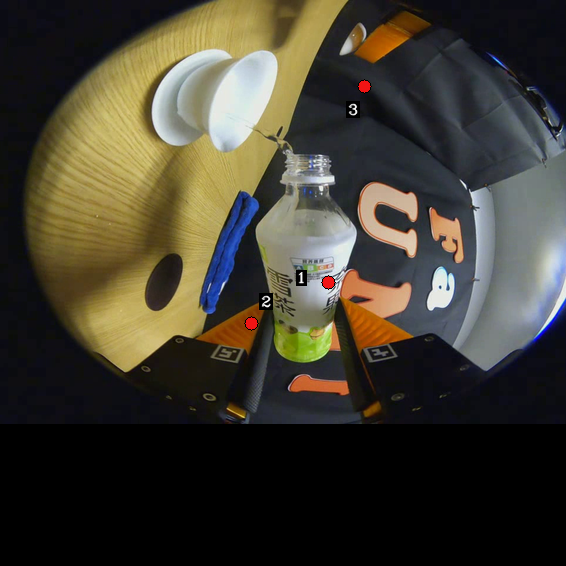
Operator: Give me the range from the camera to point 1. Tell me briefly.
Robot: Point 1 appears at a camera distance of 9.5 centimeters.
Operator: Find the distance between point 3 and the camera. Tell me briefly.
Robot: The camera sees point 3 at a depth of 56.7 centimeters.
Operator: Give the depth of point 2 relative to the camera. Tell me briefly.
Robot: The distance between the lens and point 2 is 10.2 centimeters.
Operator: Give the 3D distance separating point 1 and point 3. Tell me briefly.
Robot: In the real scene, point 1 and point 3 are separated by 85.1 centimeters, point to point.
